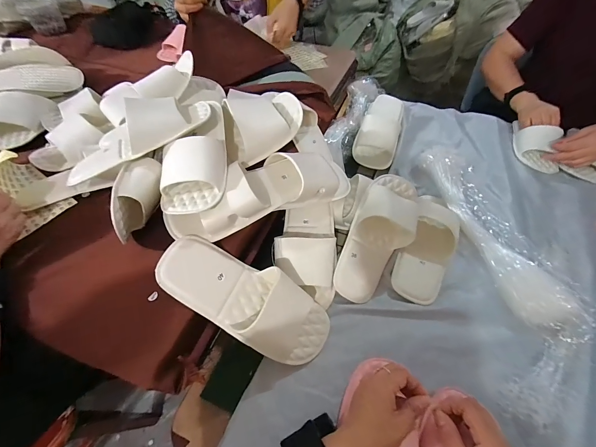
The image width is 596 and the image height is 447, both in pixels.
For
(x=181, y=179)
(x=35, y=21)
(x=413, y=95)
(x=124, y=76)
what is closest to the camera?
(x=181, y=179)

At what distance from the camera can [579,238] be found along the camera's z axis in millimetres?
551

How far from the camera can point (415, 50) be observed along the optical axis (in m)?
1.771

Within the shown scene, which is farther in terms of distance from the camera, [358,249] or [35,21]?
[35,21]

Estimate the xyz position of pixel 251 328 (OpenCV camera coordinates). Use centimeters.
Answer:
(-6.1, 13.8, 35.9)

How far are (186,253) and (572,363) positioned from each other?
58.1cm

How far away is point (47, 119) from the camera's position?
0.563 m

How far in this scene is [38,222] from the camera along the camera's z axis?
0.446m

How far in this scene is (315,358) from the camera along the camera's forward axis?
16.48 inches

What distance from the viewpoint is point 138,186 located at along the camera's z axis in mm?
387

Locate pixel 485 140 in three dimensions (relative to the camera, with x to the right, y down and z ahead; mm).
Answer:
(509, -224, 742)

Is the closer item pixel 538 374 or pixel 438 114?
pixel 538 374

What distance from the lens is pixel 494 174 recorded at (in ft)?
2.128

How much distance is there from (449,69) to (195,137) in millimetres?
1956

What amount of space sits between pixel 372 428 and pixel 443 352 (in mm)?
207

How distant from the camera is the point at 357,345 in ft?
1.459

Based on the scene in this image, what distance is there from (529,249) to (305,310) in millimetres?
419

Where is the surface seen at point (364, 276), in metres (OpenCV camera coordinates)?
(0.116, 0.093, 0.481)

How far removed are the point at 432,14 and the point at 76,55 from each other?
196.4 cm

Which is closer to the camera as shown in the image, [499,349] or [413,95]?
[499,349]

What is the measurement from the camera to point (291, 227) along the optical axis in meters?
0.527

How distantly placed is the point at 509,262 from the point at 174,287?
0.551 metres

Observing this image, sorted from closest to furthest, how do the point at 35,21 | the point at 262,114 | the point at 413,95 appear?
the point at 262,114, the point at 35,21, the point at 413,95
